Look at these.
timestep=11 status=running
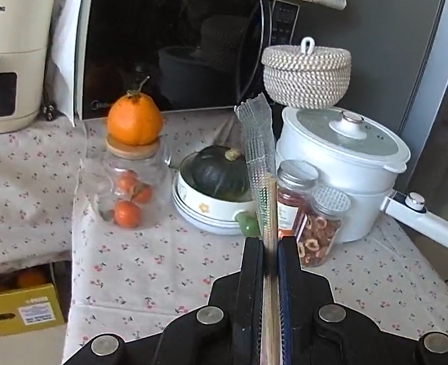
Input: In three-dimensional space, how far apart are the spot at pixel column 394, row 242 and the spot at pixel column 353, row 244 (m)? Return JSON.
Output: {"estimate_m": 0.101}
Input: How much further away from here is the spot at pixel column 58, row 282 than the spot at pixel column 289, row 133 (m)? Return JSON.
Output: {"estimate_m": 0.120}
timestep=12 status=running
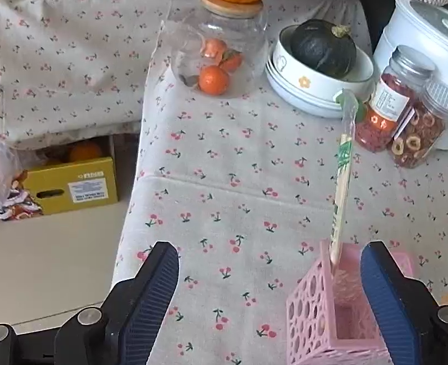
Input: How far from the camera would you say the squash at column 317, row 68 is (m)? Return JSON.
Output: {"estimate_m": 0.438}
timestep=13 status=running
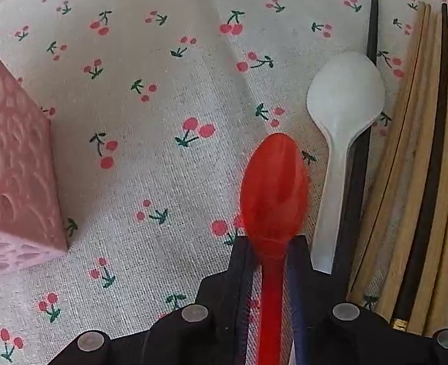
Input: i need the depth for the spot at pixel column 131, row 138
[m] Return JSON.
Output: {"estimate_m": 0.147}
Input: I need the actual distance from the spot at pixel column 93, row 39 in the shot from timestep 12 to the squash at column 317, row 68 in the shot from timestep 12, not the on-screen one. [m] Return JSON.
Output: {"estimate_m": 0.359}
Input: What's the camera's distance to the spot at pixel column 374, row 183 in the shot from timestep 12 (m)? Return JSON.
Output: {"estimate_m": 0.413}
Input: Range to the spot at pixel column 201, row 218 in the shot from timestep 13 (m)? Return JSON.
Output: {"estimate_m": 0.136}
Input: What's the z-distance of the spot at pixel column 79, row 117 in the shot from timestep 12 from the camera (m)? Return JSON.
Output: {"estimate_m": 0.550}
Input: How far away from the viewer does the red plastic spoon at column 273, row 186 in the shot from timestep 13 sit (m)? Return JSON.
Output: {"estimate_m": 0.126}
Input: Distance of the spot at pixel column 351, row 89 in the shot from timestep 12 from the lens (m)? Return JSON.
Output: {"estimate_m": 0.417}
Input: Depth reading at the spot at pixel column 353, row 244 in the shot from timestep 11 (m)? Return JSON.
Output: {"estimate_m": 0.587}
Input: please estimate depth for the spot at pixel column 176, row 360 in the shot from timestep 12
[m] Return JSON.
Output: {"estimate_m": 0.248}
